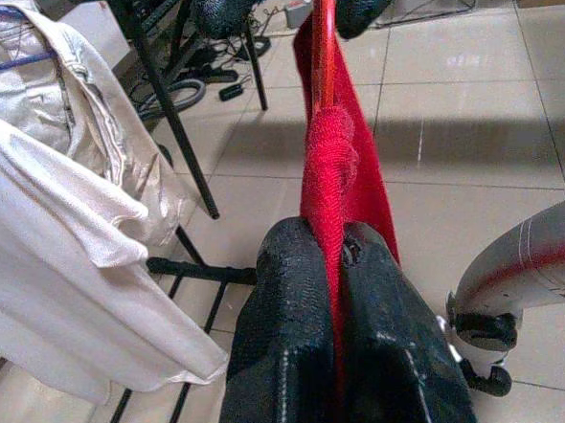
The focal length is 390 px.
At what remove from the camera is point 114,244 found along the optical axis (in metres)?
0.457

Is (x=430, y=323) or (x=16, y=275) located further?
(x=16, y=275)

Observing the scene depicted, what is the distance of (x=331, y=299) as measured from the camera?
67 millimetres

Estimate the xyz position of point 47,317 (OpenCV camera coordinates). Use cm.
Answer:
(-36.6, 16.5, 60.7)

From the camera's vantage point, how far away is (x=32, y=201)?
0.416 metres

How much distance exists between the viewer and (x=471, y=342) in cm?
56.9

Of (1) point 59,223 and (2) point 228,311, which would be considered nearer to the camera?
(1) point 59,223

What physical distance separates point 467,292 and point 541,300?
123 millimetres

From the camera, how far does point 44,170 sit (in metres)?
0.398

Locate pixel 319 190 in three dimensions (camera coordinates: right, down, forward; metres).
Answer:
(0.007, -0.004, 0.078)

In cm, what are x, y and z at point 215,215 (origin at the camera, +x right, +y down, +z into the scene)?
(-20.7, 1.5, 121.0)

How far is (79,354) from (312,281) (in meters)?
0.793

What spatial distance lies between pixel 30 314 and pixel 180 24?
647 mm

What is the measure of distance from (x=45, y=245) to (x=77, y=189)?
3.48 inches

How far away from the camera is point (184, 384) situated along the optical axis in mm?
889

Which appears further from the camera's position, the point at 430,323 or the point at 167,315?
the point at 167,315

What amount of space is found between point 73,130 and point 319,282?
0.627 m

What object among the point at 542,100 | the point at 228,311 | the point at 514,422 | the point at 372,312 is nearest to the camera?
the point at 372,312

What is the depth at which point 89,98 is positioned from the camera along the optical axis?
1.737 feet

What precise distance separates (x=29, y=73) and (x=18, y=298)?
31.4 cm

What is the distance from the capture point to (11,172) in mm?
382

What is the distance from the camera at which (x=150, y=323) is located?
656 millimetres

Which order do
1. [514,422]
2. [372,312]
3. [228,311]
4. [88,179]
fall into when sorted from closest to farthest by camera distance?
[372,312], [88,179], [514,422], [228,311]
